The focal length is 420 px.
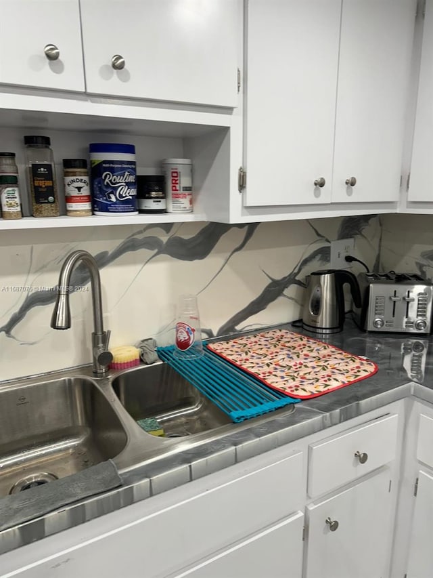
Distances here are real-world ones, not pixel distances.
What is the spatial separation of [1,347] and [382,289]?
1.30 metres

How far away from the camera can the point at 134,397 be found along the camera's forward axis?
131cm

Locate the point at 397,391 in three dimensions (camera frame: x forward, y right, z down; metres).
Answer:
(1.19, 0.51, 0.29)

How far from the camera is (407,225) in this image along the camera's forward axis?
179 cm

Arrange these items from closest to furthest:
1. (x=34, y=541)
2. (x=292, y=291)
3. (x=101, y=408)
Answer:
(x=34, y=541)
(x=101, y=408)
(x=292, y=291)

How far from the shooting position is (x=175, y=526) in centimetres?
89

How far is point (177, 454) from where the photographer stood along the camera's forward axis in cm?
91

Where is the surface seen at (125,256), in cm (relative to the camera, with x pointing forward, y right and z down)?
(132, -29, -10)

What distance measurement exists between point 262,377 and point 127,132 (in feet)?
2.64

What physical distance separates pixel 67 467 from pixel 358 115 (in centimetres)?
134

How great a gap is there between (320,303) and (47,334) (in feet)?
3.16

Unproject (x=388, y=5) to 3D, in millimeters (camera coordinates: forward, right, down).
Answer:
(1290, 530, -872)

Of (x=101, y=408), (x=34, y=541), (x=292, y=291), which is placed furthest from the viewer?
(x=292, y=291)

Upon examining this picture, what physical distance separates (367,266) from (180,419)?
110cm

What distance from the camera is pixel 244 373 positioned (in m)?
1.26

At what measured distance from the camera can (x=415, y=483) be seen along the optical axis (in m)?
1.27

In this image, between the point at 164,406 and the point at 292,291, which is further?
the point at 292,291

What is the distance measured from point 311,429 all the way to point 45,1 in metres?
1.10

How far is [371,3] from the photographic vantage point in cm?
125

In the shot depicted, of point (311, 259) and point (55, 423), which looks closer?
point (55, 423)

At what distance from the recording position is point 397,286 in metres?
1.56

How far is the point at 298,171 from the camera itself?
4.02ft
